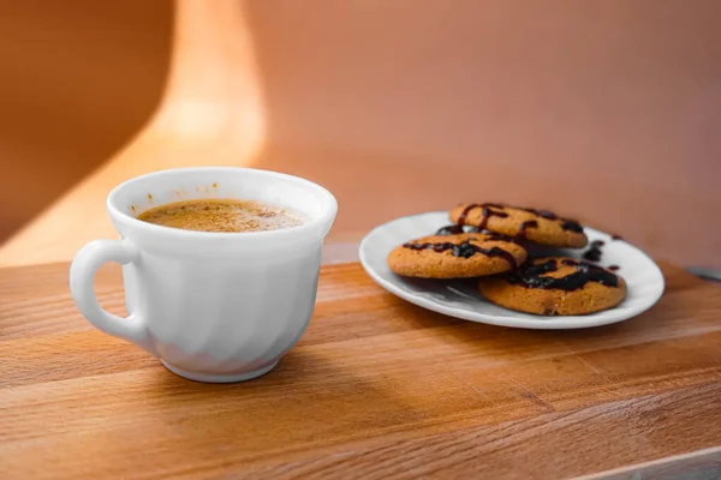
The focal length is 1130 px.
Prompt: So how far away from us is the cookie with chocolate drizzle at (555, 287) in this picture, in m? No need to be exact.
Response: Roughly 0.53 metres.

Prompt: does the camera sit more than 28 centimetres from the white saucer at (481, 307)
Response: Yes.

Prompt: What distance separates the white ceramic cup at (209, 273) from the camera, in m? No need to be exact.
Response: It's about 0.42 metres away.

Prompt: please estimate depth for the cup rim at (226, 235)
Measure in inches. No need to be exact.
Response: 16 inches.

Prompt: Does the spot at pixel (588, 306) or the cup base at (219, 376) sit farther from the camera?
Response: The spot at pixel (588, 306) is the more distant one.

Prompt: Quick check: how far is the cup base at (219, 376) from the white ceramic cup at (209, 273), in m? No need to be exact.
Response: Looks like 0.05 metres.

